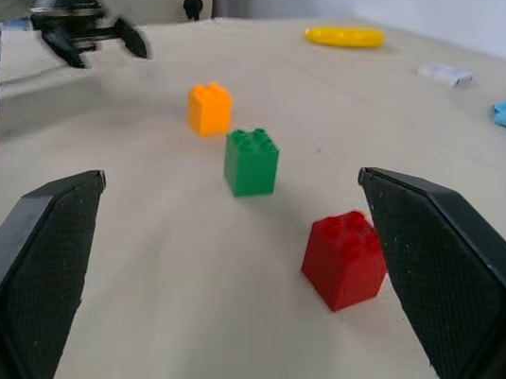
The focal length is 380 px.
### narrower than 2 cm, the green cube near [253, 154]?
no

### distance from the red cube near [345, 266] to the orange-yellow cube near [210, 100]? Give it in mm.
Close to 196 mm.

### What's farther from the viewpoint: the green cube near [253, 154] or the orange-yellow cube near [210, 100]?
That would be the orange-yellow cube.

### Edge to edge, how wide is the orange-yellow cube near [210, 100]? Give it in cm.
Somewhere near 4 cm.

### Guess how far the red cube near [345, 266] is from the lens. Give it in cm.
About 18 cm from the camera.

